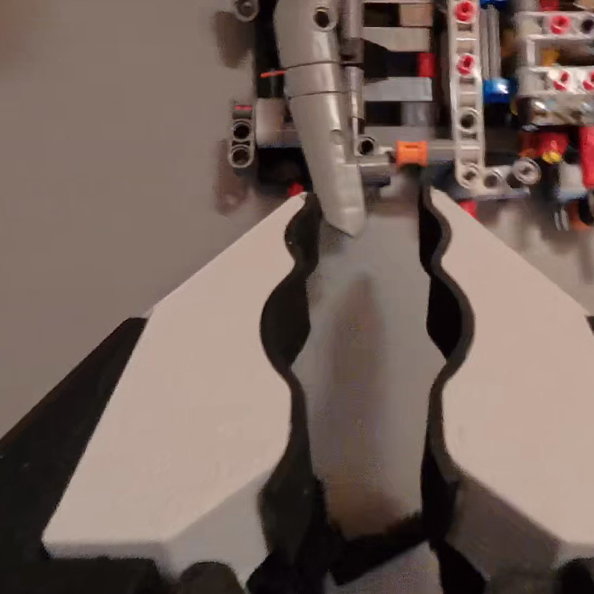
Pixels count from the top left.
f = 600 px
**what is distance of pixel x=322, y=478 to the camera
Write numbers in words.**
One hundred eighty-four millimetres

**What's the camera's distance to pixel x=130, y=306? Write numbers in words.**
One hundred ninety-five millimetres

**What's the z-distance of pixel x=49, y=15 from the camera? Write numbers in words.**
Two hundred six millimetres

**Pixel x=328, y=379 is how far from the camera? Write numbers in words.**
One hundred eighty-seven millimetres

